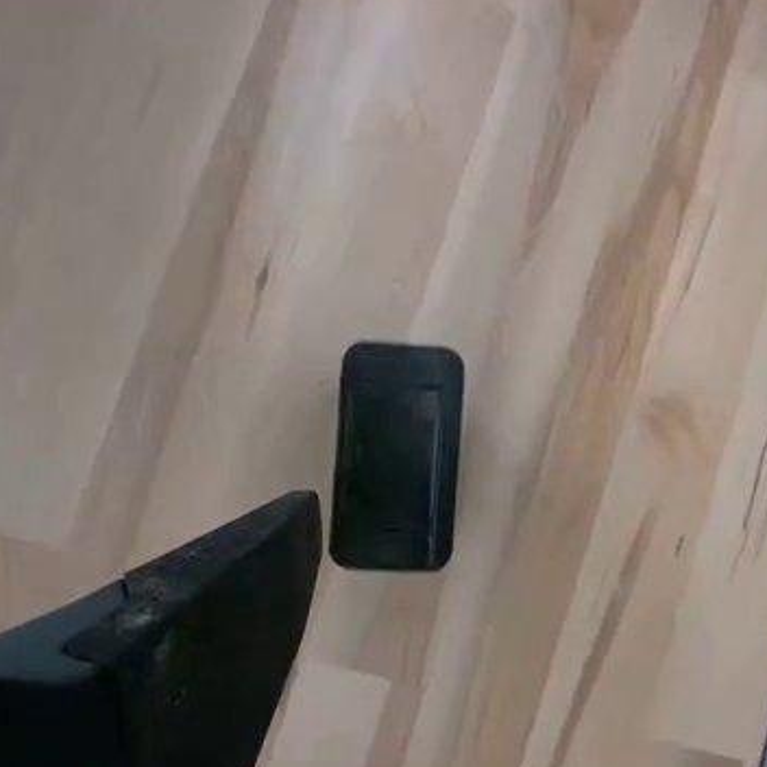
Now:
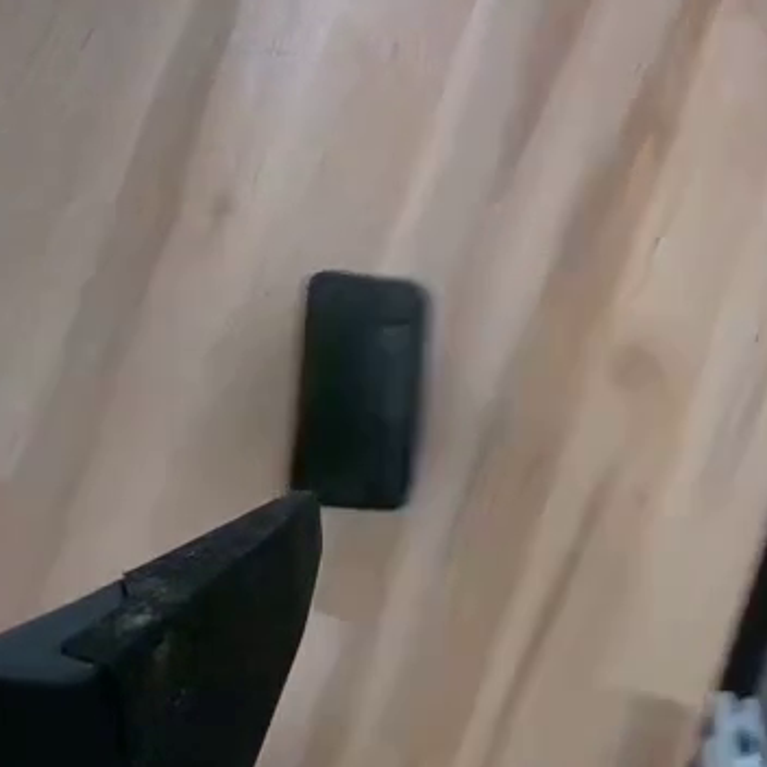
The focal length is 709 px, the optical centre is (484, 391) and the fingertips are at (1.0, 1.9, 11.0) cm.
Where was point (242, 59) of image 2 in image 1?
[277, 146]
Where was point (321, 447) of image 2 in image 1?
[359, 513]
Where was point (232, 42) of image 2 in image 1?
[267, 131]
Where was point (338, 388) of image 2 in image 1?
[375, 454]
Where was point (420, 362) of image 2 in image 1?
[454, 425]
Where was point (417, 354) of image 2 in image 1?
[451, 417]
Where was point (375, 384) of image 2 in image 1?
[411, 448]
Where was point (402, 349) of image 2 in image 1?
[435, 413]
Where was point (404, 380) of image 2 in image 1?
[439, 443]
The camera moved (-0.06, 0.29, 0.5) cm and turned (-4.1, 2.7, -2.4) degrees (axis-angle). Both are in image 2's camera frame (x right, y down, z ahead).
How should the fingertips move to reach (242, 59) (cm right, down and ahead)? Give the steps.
Same point in image 1: (277, 146)
Lens distortion: small, but the shift is too small to rely on once the turn is undone
Depth by eye ≈ 23.8 cm
Right of the camera = (x - centre x) · depth / focal length = (242 - 484) · 23.8 / 709 = -8.1 cm
Down from the camera = (y - centre y) · depth / focal length = (59 - 391) · 23.8 / 709 = -11.1 cm
Offset = (right, down, depth) - fingertips = (-8.1, -11.1, 23.8) - (1.0, 1.9, 11.0) = (-9.1, -13.0, 12.8) cm
Would the fingertips close on that exact spot? no
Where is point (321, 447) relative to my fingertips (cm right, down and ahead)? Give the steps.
Same point in image 1: (359, 513)
Lens distortion: small
Without the rotation = (359, 513) rotated by (4.1, -2.7, 2.4) degrees = (322, 456)
Disparity in y = 456 - 447 = 9 px, too small to triangulate
Depth by eye ≈ 17.0 cm
Right of the camera = (x - centre x) · depth / focal length = (321 - 484) · 17.0 / 709 = -3.9 cm
Down from the camera = (y - centre y) · depth / focal length = (447 - 391) · 17.0 / 709 = 1.3 cm
Offset = (right, down, depth) - fingertips = (-3.9, 1.3, 17.0) - (1.0, 1.9, 11.0) = (-4.9, -0.6, 6.0) cm
Would the fingertips close on that exact spot? no
